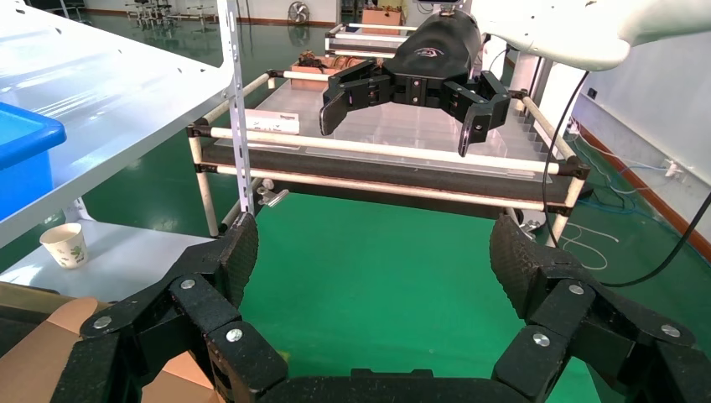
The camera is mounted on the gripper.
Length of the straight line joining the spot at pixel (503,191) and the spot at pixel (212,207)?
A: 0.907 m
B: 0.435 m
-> A: 0.907 m
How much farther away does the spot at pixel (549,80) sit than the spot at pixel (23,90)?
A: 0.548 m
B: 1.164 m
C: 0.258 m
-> B: 1.164 m
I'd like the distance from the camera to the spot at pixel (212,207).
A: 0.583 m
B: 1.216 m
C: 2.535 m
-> B: 1.216 m
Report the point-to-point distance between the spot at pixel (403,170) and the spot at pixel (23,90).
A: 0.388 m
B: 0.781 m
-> B: 0.781 m
